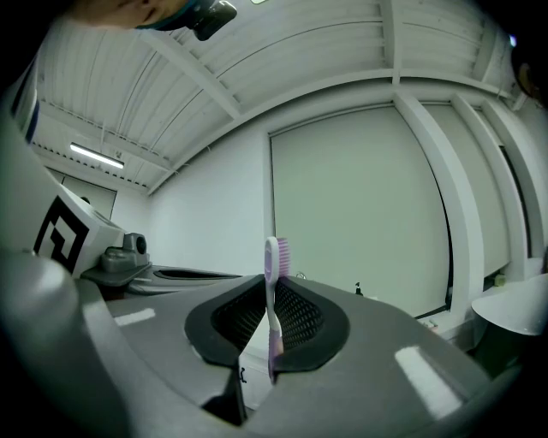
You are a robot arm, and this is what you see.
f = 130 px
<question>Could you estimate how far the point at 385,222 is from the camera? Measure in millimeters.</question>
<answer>Approximately 806 millimeters.</answer>
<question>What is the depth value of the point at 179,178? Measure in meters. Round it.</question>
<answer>2.23 meters, roughly.</answer>
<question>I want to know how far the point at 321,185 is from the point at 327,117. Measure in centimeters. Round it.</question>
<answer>approx 84 centimeters</answer>
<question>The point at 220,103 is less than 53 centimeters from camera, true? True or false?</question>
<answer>False.</answer>
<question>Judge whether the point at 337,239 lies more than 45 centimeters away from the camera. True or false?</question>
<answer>True.</answer>
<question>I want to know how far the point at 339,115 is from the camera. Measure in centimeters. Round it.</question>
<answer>113 centimeters or so.</answer>
